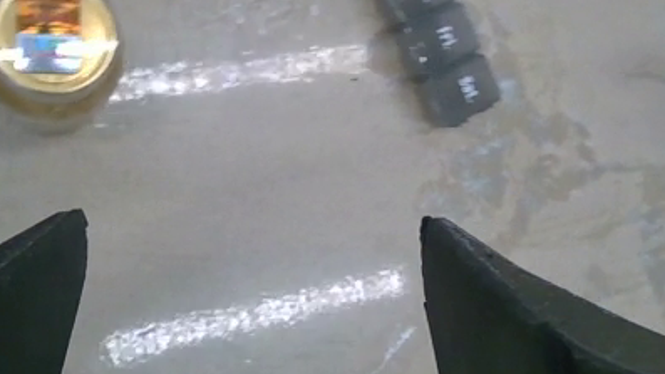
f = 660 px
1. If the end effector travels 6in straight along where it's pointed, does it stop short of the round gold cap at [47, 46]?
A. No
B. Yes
A
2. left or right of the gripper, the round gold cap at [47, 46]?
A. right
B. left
B
